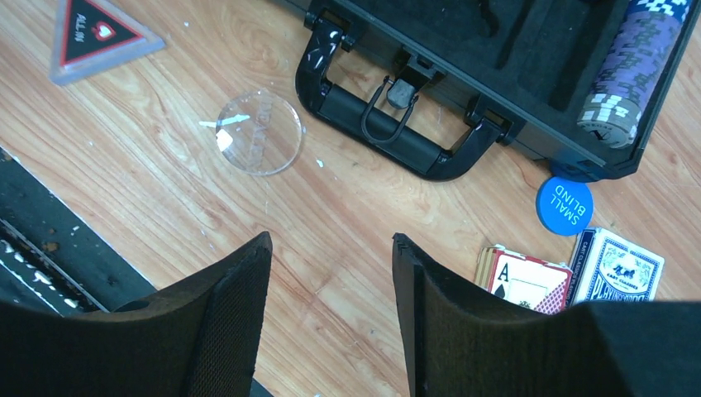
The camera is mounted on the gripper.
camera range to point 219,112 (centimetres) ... 25
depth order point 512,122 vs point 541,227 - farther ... point 541,227
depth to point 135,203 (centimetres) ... 23
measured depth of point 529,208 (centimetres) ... 29
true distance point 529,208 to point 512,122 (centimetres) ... 9
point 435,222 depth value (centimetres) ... 27
